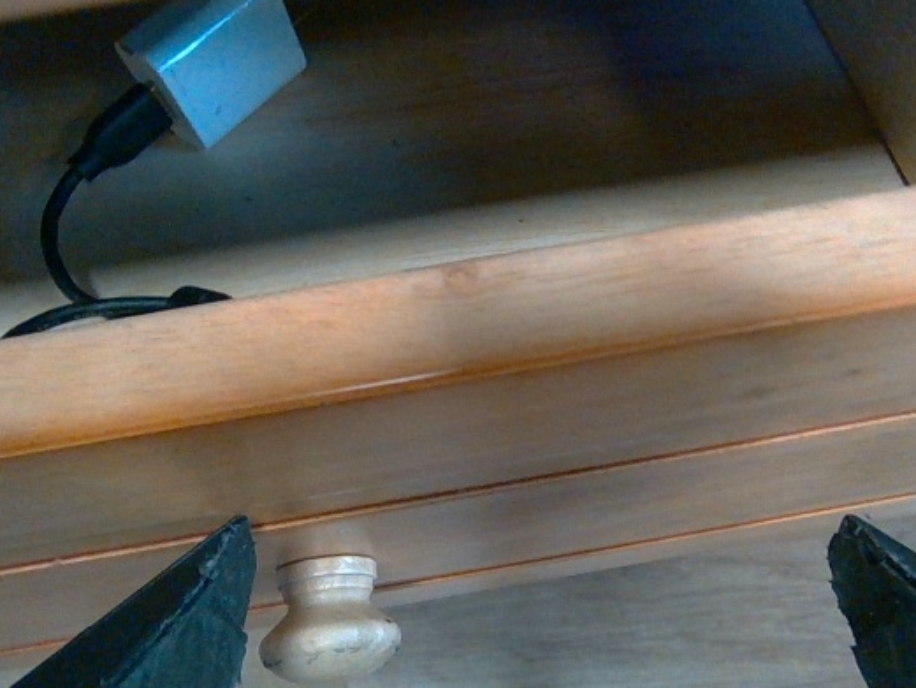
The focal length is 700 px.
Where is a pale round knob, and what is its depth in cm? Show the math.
Pixel: (329, 616)
Edges: (329, 556), (329, 680)
Span in the image = 680 - 556 = 124 px
Real span ≈ 2.1 cm
Depth = focal length · real span / span in the image = 700 · 2.1 / 124 = 11.9 cm
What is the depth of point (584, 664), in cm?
41.4
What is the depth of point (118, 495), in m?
0.087
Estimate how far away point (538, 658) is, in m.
0.417
